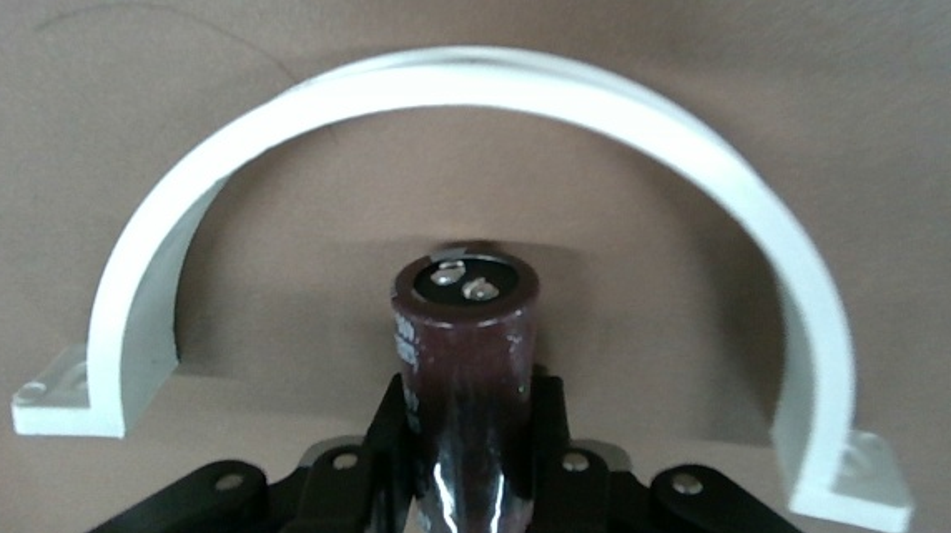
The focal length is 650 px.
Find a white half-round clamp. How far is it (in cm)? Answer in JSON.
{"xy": [840, 470], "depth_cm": 14.4}
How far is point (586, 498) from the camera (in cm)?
10.5
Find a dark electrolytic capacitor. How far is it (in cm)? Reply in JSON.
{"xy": [464, 301], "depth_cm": 12.5}
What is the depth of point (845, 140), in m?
0.14
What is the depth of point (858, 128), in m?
0.13
